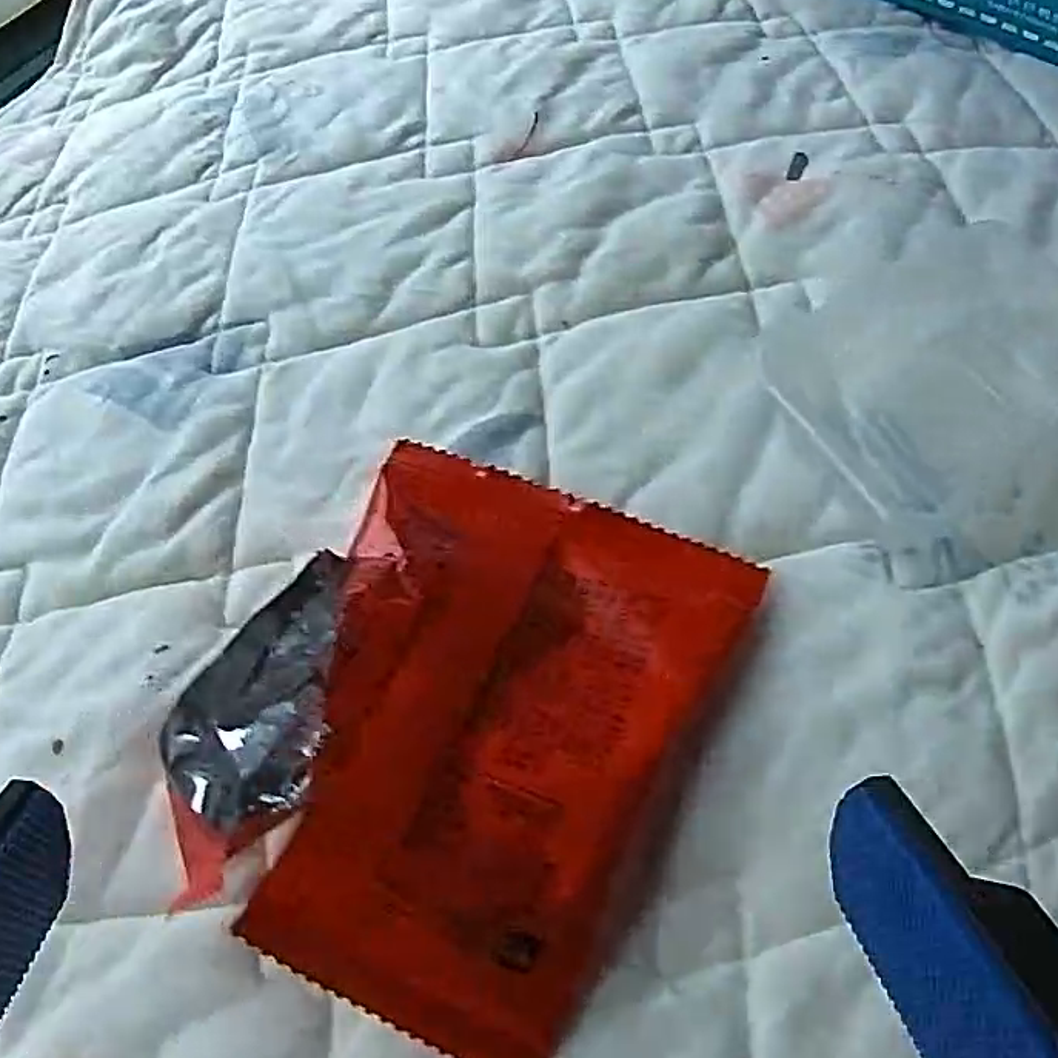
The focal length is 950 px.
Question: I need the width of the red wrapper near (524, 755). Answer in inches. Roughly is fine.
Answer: about 3 inches

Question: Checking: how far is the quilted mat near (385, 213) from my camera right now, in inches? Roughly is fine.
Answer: about 11 inches

